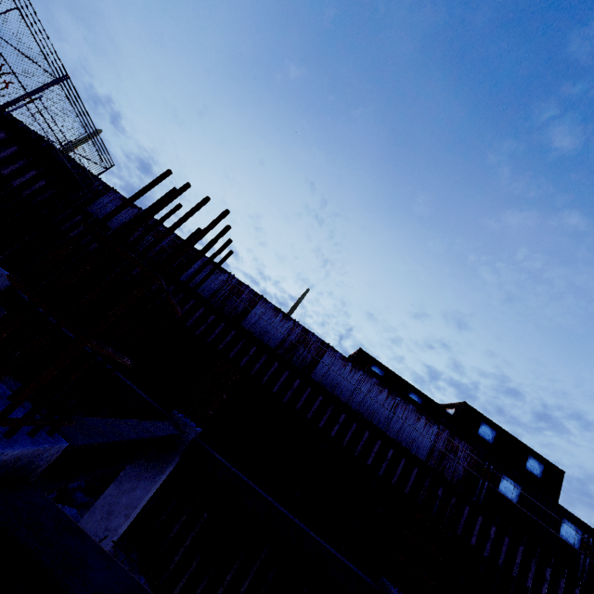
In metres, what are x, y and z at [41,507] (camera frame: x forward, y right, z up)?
(1.30, -1.12, -0.92)

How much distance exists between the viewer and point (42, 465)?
4.95 feet

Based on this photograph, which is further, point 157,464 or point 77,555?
point 157,464

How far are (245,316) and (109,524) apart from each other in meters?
9.63

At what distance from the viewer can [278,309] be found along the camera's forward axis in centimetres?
1444

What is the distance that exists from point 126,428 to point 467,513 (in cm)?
1164

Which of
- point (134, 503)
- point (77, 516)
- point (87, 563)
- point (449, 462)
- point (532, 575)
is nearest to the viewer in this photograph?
point (87, 563)

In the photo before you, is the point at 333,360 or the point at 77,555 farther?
the point at 333,360

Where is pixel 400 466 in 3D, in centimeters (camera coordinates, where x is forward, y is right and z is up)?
(1017, 354, -580)

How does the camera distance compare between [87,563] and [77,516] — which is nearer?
[87,563]

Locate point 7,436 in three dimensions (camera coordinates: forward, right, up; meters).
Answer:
(1.27, -1.23, -0.60)

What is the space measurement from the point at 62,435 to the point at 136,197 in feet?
5.58

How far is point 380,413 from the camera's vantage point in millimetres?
13188

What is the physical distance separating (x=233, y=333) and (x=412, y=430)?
8.96m

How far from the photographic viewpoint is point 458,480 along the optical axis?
12570 mm

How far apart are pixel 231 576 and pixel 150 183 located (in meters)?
10.9

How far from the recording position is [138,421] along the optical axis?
380 cm

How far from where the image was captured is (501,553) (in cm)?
959

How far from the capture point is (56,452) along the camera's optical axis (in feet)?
5.08

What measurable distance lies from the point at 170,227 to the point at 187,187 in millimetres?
299

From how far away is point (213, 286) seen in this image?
14414 millimetres

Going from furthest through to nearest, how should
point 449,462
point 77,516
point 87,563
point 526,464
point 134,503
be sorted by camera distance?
point 526,464
point 449,462
point 77,516
point 134,503
point 87,563

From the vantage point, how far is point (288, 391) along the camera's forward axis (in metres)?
10.6
